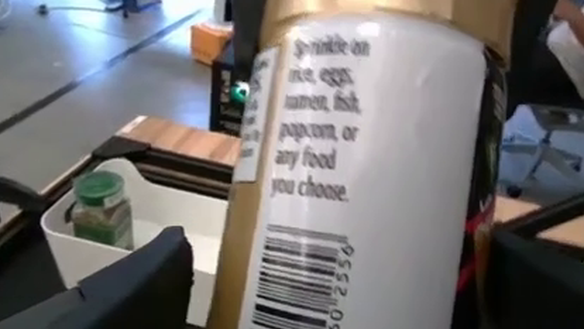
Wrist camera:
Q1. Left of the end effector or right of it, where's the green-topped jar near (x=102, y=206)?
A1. left

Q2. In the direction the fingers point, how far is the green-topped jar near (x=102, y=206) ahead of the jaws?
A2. around 28.3 cm

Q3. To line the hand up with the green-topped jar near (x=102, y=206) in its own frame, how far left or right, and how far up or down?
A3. left 18.5 cm, down 11.8 cm

